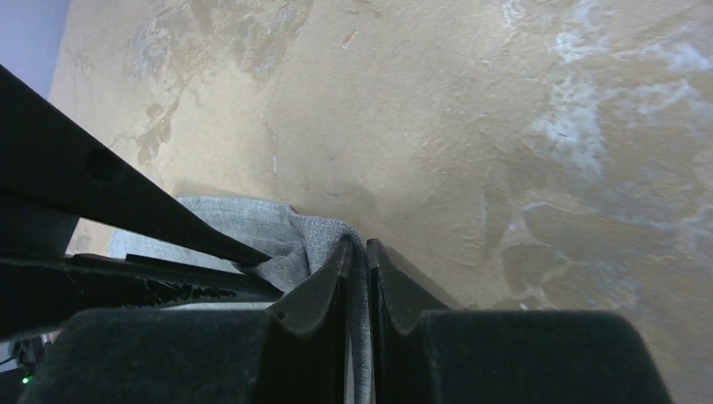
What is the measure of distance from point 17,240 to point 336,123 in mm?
119

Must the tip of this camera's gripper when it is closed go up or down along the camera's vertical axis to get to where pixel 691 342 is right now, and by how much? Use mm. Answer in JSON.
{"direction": "down", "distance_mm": 20}

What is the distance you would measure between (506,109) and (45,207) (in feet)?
0.437

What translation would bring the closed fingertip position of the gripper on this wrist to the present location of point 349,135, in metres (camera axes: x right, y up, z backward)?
(-0.005, 0.048, -0.014)

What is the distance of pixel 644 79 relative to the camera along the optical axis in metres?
0.101

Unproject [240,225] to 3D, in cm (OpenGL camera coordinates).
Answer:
(-6.5, -0.9, -19.2)

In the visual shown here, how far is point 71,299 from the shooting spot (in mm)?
87

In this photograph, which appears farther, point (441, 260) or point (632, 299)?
point (441, 260)

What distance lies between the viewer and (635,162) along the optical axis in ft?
0.335

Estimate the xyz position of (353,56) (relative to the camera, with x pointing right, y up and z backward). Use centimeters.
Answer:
(-0.4, 6.8, -16.4)

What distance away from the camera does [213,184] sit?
8.96 inches

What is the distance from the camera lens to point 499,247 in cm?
12.4

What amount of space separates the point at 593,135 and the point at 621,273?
0.136ft

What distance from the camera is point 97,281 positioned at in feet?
0.300

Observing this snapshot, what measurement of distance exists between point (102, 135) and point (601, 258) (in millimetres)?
407

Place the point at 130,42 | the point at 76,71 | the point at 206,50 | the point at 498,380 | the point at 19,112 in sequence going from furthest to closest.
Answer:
the point at 76,71, the point at 130,42, the point at 206,50, the point at 19,112, the point at 498,380

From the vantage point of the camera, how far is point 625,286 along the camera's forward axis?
0.337 feet

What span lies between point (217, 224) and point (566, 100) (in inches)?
6.89

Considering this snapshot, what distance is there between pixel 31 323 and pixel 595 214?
147 mm

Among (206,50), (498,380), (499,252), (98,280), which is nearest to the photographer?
(498,380)

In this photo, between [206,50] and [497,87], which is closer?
[497,87]

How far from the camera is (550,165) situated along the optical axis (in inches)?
4.53

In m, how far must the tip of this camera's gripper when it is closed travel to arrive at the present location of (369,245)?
0.005

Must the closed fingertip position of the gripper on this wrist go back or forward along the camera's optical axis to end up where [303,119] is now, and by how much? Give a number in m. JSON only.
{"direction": "forward", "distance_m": 0.032}

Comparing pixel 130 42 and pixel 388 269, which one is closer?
pixel 388 269

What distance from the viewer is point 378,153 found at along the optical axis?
0.507ft

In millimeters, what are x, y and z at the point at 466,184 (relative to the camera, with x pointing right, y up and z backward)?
(37, 8, -131)
